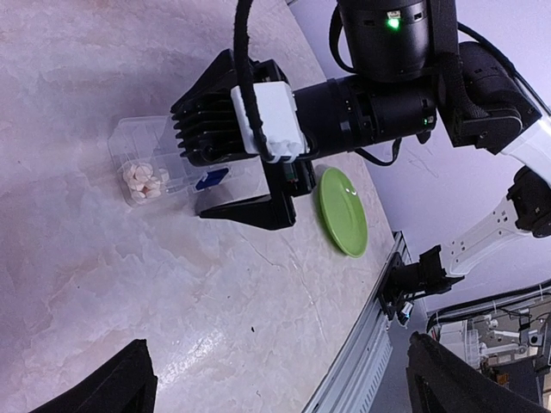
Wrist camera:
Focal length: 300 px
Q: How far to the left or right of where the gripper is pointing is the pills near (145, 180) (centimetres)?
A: 9.6 cm to the left, approximately.
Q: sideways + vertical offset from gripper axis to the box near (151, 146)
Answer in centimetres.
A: Go 10.8 cm to the left and 2.7 cm up.
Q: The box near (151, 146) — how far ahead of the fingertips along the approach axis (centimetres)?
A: 18.0 cm in the pointing direction.
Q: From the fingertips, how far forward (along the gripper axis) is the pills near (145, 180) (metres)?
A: Still 0.133 m.
